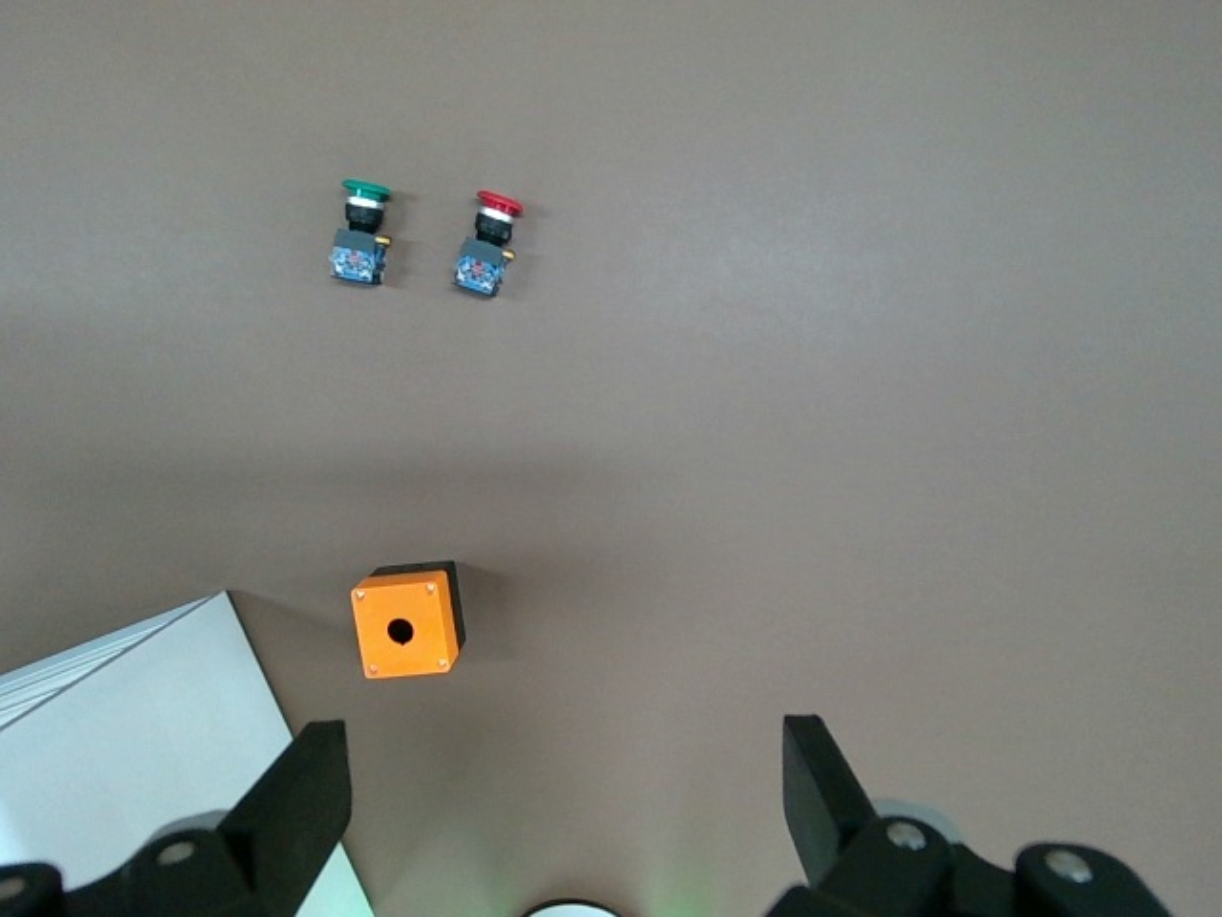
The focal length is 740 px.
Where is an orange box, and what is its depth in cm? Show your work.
Location: (405, 606)
Opposite edges: (356, 625), (460, 615)
Size in the image = √((460 − 356)² + (625 − 615)²) = 104 px
True size ≈ 8.4 cm
Depth = focal length × true size / size in the image = 740 × 8.4 / 104 = 59.8 cm
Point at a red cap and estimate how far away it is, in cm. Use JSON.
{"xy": [499, 201], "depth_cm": 58.3}
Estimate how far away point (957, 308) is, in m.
0.612
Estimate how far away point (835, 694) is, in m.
0.670
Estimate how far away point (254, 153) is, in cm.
60.7
